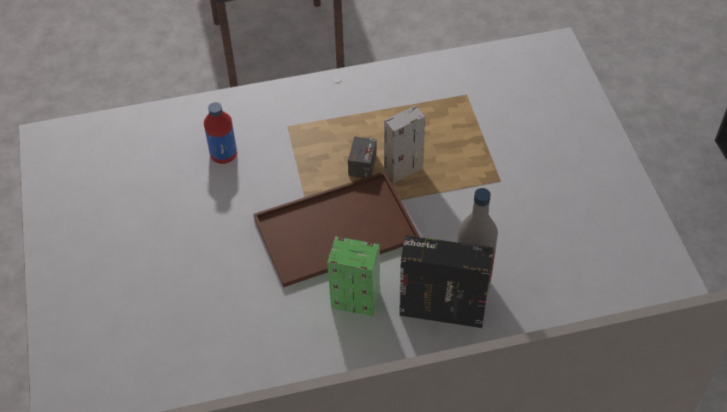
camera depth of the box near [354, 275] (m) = 2.01
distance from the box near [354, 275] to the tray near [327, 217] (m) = 0.28
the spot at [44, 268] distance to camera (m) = 2.20
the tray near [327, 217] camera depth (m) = 2.26
